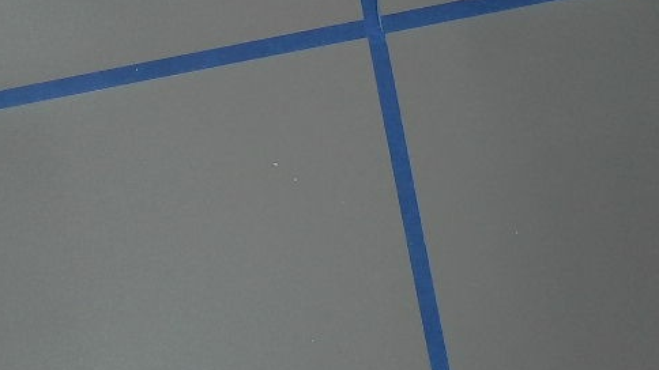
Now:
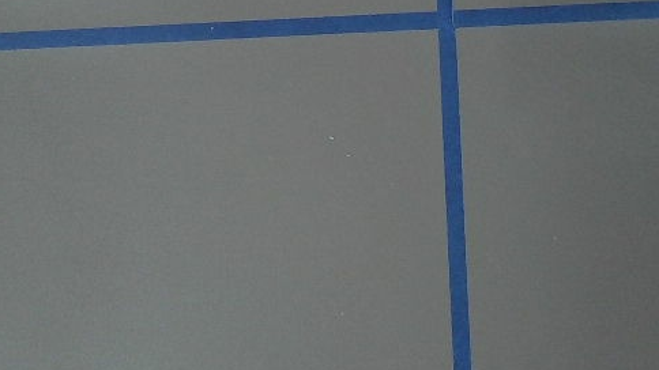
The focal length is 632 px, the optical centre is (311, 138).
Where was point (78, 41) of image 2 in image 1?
[2, 103]
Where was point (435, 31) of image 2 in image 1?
[364, 40]
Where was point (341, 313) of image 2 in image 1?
[311, 340]
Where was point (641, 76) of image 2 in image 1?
[582, 56]
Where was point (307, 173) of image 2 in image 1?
[255, 203]
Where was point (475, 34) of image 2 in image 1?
[406, 37]
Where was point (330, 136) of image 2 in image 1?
[273, 163]
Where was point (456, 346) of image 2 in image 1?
[433, 356]
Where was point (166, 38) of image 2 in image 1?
[92, 87]
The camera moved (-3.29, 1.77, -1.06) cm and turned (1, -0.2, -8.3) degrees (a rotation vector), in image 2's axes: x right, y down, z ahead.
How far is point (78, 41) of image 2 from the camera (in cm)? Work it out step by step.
Same point in image 1: (2, 103)
Lens distortion: small
Corrected for the turn = (2, 103) rotated by (-1, 0.2, 8.3) degrees = (13, 70)
Shift in x = 13 - 78 = -65 px
Pixels from centre = 13 - 311 = -298 px
Depth = (focal length * move right - pixels from centre * move ahead) / shift = (632 * (-3.29) - (-298) * (-1.06)) / (-65) = (-2079.28 - 315.88) / (-65) = -2395.16 / (-65) = 36.8 cm
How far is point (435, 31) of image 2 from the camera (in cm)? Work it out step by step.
Same point in image 1: (364, 40)
Lens distortion: small
Corrected for the turn = (364, 40) rotated by (-1, 0.2, 8.3) degrees = (379, 60)
Shift in x = 379 - 435 = -56 px
Pixels from centre = 379 - 311 = 68 px
Depth = (focal length * move right - pixels from centre * move ahead) / shift = (632 * (-3.29) - 68 * (-1.06)) / (-56) = (-2079.28 - (-72.08)) / (-56) = -2007.2 / (-56) = 35.8 cm
